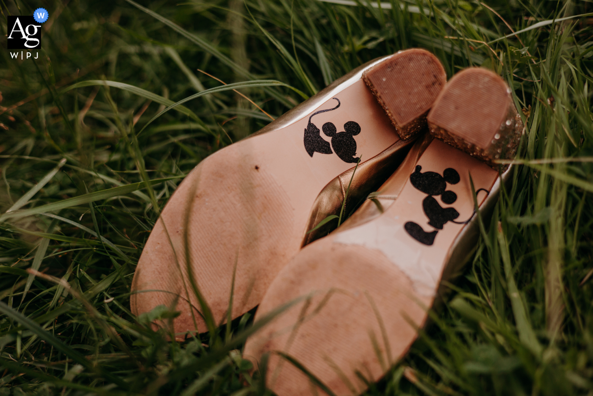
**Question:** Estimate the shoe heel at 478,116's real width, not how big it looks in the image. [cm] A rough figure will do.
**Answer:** 5

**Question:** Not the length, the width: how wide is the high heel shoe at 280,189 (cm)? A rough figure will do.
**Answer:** 7

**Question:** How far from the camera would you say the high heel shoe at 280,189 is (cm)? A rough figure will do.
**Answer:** 24

